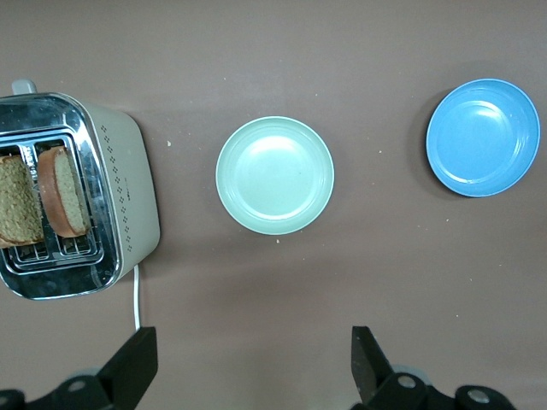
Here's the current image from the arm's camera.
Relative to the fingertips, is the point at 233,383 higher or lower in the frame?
Lower.

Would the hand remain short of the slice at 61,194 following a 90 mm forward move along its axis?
Yes.

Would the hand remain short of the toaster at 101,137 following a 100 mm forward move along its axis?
Yes.

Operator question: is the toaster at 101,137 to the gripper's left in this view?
Yes.

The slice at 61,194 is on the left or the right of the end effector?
Left.

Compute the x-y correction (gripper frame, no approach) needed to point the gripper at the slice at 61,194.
222 mm left, 61 mm up.

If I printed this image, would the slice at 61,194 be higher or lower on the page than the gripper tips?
Higher.

